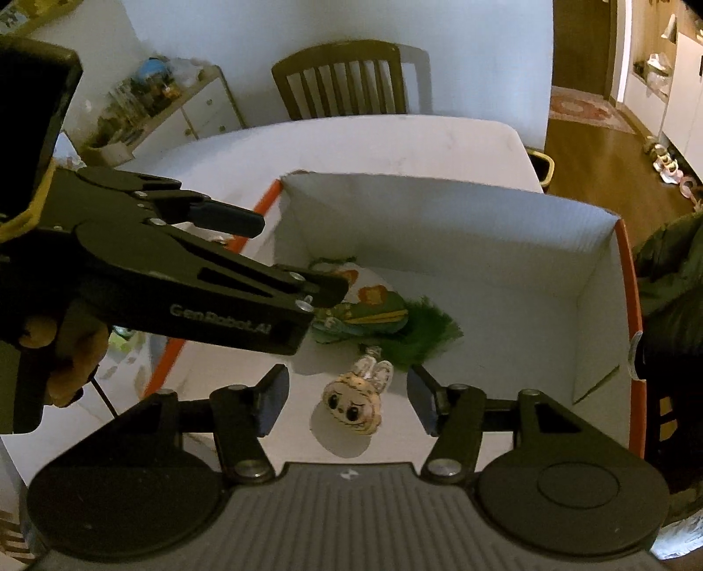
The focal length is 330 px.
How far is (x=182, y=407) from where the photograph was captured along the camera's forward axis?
80 mm

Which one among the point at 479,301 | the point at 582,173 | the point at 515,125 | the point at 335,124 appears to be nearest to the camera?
the point at 479,301

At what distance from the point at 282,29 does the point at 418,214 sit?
1.14 m

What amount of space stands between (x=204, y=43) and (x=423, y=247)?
1.34 metres

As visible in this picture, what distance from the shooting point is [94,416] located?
29.6 centimetres

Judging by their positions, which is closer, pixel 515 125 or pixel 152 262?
pixel 152 262

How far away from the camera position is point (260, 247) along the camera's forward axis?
0.26 m

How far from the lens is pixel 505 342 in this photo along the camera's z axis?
252 millimetres

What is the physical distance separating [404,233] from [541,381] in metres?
0.17

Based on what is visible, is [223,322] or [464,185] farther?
[464,185]

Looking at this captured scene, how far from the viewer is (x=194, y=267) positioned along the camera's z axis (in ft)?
0.33

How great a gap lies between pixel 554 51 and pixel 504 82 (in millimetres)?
1675

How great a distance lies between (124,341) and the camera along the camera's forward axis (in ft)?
1.09

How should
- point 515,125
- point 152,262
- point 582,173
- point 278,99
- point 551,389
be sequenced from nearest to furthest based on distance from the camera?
1. point 152,262
2. point 551,389
3. point 515,125
4. point 278,99
5. point 582,173

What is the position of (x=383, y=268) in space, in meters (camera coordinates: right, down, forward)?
(0.034, -0.025, 0.324)

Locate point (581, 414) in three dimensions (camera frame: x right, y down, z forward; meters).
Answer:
(0.166, 0.086, 0.180)

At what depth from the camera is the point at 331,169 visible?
44.4 centimetres

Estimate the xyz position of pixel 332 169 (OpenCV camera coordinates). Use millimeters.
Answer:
(-23, -177, 444)

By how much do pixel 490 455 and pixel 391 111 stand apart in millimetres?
1122

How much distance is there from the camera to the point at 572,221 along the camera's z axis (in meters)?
0.20

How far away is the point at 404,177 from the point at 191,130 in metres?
1.09

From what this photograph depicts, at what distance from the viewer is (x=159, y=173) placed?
2.006 feet

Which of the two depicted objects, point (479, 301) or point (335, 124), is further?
point (335, 124)
